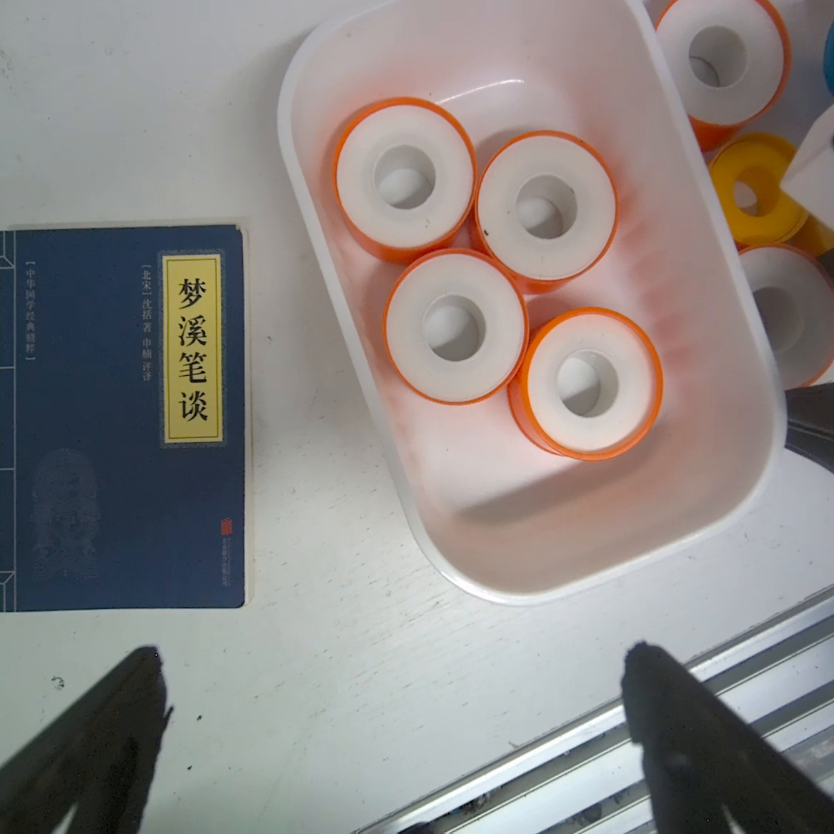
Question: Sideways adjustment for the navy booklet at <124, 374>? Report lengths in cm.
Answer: Left by 14.7 centimeters

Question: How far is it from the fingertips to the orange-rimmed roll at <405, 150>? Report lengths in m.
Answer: 0.219 meters

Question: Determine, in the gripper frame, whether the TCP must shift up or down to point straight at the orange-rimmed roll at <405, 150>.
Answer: Up

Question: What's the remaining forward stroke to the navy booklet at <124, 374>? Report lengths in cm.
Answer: 16.5 centimeters

